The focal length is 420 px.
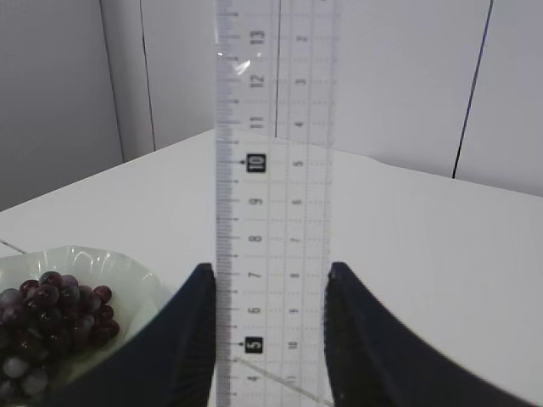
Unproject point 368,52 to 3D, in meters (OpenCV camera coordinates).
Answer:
(0.179, -0.254, 0.786)

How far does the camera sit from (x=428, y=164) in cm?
80.4

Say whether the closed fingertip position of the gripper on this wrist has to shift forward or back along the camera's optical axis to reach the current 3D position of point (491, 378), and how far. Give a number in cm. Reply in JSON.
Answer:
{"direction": "forward", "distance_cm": 25.3}

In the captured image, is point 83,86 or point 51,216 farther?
point 83,86

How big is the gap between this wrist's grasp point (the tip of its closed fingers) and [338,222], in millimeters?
512

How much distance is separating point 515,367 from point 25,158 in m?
1.225

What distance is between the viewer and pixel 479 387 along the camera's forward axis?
6.3 cm

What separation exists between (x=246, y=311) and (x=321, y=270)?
0.023m

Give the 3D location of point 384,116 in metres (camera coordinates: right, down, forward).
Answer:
(0.218, -0.138, 0.816)

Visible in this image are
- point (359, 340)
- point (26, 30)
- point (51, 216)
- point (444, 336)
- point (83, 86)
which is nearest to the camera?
point (359, 340)

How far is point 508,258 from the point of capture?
54.4 centimetres

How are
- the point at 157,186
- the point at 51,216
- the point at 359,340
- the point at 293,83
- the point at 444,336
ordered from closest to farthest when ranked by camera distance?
the point at 359,340
the point at 293,83
the point at 444,336
the point at 51,216
the point at 157,186

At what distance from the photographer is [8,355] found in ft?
1.071

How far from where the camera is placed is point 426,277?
504 mm

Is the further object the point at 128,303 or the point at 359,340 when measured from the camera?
the point at 128,303

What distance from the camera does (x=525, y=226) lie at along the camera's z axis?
61.6 centimetres

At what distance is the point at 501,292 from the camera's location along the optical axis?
1.578ft

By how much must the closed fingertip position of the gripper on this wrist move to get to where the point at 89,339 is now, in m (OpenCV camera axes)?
(-0.165, 0.113, 0.259)

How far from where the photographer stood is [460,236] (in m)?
0.591

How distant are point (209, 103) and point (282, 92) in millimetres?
995

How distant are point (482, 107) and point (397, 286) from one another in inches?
15.91

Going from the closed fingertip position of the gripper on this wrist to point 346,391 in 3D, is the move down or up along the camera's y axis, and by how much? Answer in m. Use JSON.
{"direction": "down", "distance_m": 0.019}

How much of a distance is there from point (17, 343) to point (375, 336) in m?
0.346

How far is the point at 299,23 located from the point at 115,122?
1.391m

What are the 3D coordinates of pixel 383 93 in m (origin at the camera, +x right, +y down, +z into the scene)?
(0.212, -0.179, 0.800)

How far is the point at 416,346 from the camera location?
7.6cm

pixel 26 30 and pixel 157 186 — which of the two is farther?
pixel 26 30
